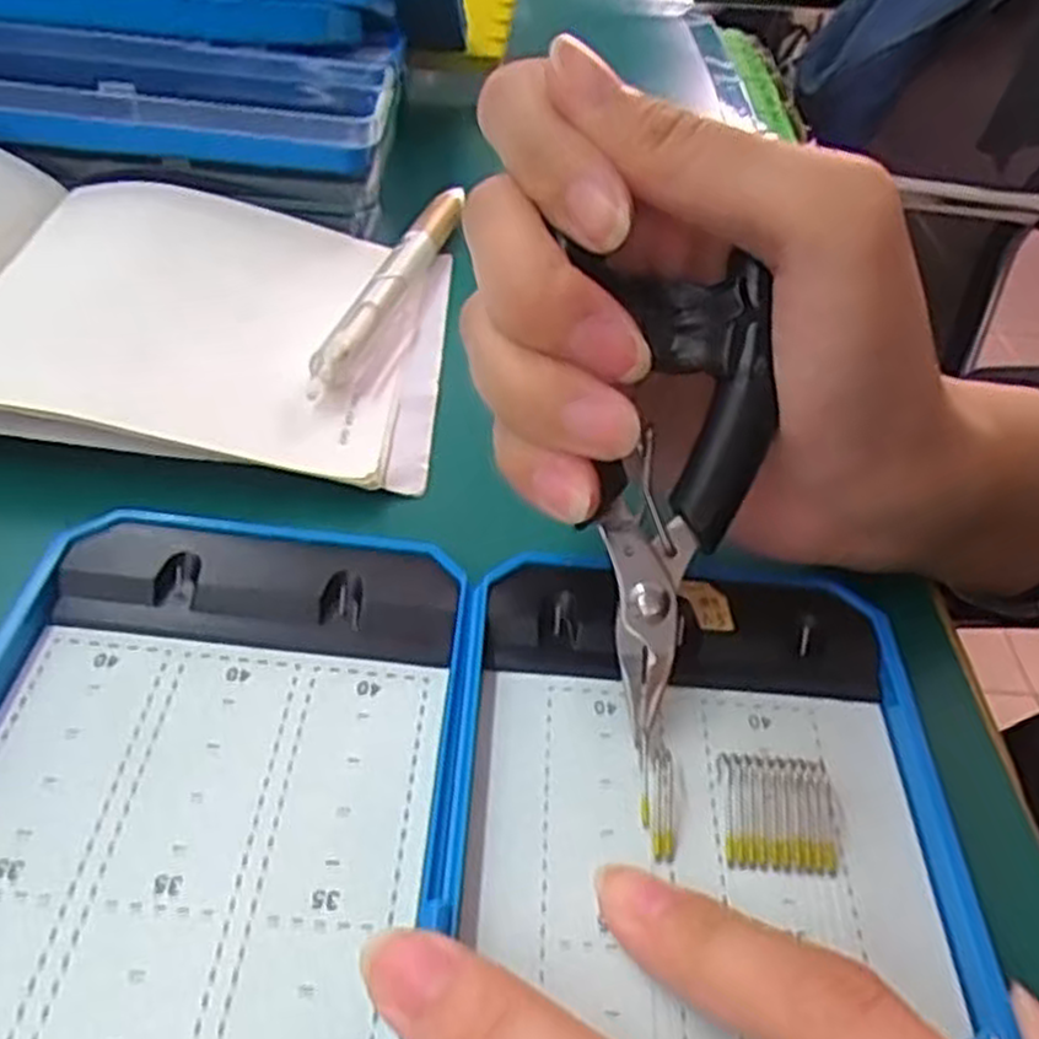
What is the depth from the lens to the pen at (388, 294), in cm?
29.5
